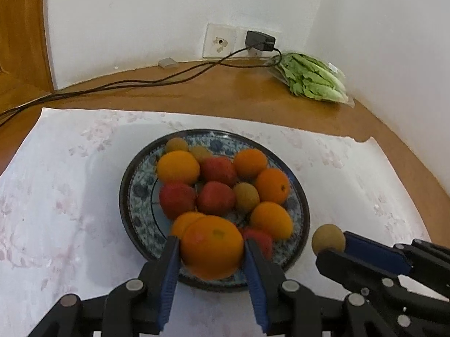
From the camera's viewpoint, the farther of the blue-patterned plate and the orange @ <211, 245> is the blue-patterned plate.
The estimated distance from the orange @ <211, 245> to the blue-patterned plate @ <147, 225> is three inches.
